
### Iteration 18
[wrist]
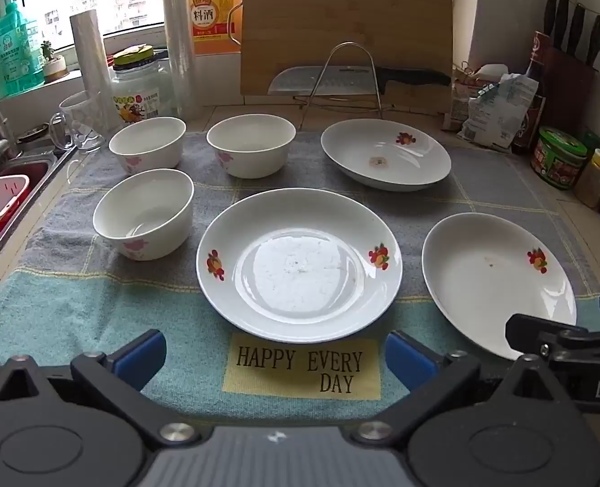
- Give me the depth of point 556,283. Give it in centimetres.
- Maybe 28.2 centimetres.
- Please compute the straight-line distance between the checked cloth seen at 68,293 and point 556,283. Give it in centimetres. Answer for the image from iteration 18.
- Approximately 51.3 centimetres.

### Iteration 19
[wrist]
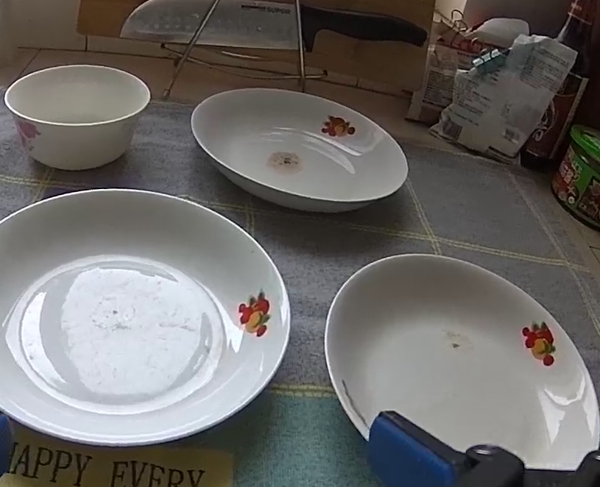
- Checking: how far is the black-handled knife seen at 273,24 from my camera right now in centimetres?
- It's roughly 50.0 centimetres from the lens.
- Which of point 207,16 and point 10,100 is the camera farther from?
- Point 207,16 is the more distant one.

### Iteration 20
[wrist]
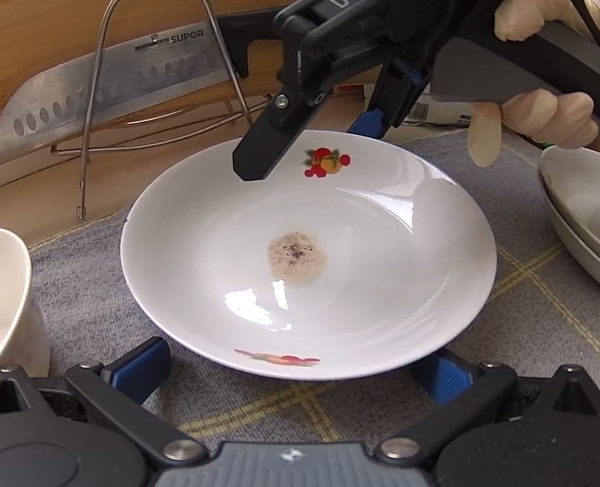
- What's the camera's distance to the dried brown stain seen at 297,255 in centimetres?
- It's 19.0 centimetres away.
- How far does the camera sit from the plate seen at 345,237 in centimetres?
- It's roughly 20.1 centimetres from the lens.
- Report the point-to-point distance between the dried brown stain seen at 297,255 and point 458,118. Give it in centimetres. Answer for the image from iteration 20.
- About 25.5 centimetres.
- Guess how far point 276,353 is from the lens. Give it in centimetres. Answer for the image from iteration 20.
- 13.8 centimetres or so.

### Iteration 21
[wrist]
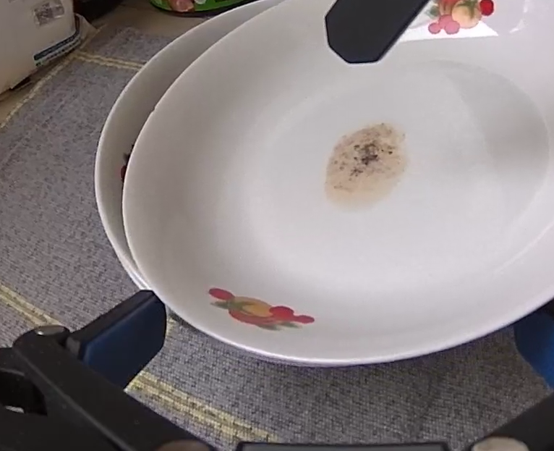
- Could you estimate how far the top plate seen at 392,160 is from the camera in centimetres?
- Somewhere near 17.9 centimetres.
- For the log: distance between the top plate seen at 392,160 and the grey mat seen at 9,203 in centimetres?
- My estimate is 18.2 centimetres.

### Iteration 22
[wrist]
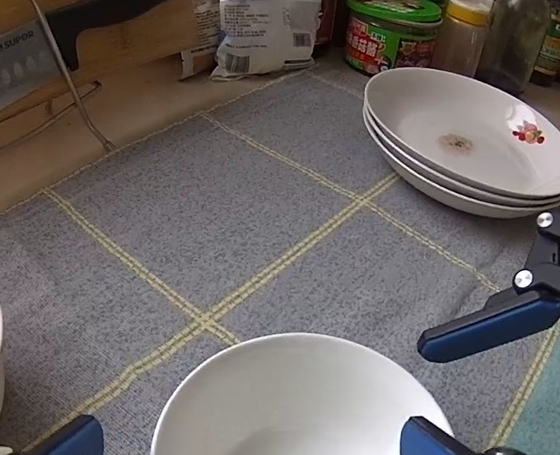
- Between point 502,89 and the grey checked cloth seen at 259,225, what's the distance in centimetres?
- Estimated: 39.4 centimetres.
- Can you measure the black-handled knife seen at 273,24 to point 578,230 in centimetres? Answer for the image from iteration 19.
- 37.3 centimetres or so.
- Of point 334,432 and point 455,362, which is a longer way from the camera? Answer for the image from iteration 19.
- Point 455,362.

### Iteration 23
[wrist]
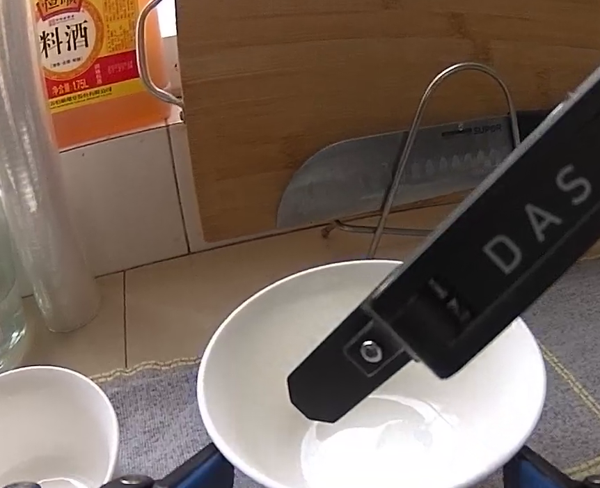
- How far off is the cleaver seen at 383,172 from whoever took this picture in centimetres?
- Maybe 32.1 centimetres.
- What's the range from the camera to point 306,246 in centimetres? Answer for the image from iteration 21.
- 16.5 centimetres, roughly.
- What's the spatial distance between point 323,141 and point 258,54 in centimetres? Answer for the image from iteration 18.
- It's about 19.5 centimetres.
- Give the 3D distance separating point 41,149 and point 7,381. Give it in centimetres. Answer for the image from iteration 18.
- Roughly 69.9 centimetres in a straight line.
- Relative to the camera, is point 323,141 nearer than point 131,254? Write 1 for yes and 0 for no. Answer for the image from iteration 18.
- 0
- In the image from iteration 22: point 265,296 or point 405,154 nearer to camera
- Looks like point 265,296.
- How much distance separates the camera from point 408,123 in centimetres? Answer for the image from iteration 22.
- Maybe 40.4 centimetres.
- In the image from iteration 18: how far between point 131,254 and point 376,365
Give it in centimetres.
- roughly 24.1 centimetres
